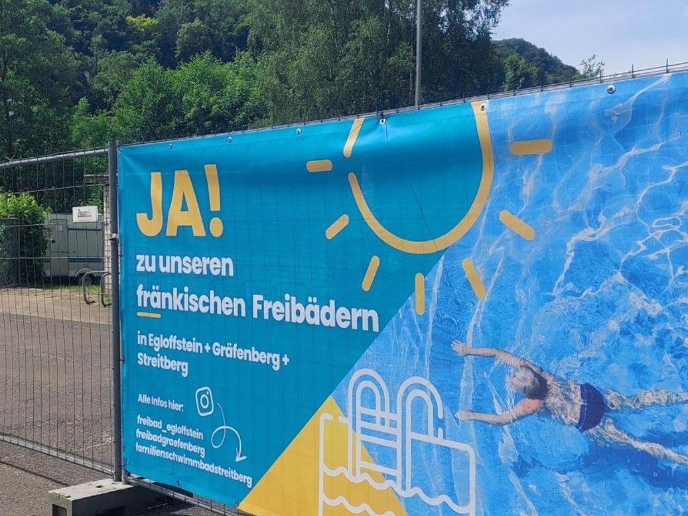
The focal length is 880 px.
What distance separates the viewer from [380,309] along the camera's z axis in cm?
381

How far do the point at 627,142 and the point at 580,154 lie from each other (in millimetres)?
170

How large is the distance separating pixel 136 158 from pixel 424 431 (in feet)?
8.08

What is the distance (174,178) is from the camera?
4824 millimetres

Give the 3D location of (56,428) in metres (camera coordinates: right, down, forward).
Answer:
(-2.56, 1.52, 7.68)

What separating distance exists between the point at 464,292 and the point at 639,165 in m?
0.82

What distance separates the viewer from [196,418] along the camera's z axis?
15.7 feet

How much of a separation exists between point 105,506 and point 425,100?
33742 mm

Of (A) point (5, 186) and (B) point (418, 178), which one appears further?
(A) point (5, 186)

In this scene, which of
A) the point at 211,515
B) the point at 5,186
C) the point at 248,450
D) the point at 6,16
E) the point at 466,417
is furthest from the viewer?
the point at 6,16

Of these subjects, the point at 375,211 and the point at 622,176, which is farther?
the point at 375,211

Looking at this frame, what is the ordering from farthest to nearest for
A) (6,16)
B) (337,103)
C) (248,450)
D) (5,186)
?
(6,16) > (337,103) > (5,186) > (248,450)

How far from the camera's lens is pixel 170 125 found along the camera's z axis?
64.7m

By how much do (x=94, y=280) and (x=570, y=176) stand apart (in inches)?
136

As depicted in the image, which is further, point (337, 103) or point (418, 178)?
point (337, 103)

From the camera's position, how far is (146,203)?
5008 millimetres

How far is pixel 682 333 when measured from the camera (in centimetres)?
297

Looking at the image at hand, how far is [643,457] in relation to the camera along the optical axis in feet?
10.1

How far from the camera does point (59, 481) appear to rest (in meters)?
6.10

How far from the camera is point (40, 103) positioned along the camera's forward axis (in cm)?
5184

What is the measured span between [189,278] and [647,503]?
101 inches

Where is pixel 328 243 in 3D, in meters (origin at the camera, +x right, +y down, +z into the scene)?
(-0.07, -0.07, 4.02)

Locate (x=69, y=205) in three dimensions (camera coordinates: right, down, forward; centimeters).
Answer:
(-184, -35, 574)
